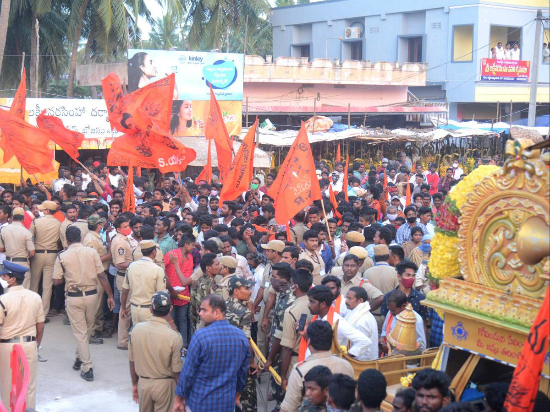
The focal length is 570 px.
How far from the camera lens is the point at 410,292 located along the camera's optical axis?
5.60 m

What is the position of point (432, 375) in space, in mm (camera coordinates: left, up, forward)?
(-901, -971, 3287)

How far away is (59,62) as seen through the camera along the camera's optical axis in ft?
89.2

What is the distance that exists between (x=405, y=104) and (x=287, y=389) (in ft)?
87.1

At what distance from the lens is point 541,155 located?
9.86 ft

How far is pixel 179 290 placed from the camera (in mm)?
6801

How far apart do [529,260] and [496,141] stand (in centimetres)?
2565

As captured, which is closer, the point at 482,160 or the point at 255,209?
the point at 255,209

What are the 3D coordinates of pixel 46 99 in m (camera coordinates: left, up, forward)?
(6.12, 2.86, 15.38)

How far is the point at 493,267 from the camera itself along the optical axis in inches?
130

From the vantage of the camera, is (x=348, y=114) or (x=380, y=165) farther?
(x=348, y=114)

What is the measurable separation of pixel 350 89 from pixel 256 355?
23.9 metres

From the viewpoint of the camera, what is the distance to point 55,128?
10.9m

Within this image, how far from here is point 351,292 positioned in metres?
5.14

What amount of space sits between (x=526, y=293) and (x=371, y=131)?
19467mm

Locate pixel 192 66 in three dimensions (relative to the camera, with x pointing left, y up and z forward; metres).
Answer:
(2.73, 4.64, 19.06)

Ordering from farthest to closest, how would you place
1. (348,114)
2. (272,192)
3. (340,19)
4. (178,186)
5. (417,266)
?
(340,19)
(348,114)
(178,186)
(272,192)
(417,266)

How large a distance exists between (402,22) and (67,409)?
3053cm

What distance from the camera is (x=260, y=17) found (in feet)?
124

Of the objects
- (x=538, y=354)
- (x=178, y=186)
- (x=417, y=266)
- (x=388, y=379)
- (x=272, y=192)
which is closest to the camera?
(x=538, y=354)

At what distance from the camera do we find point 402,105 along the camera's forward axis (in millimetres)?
29031

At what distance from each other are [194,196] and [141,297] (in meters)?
5.80

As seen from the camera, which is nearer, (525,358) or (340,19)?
(525,358)
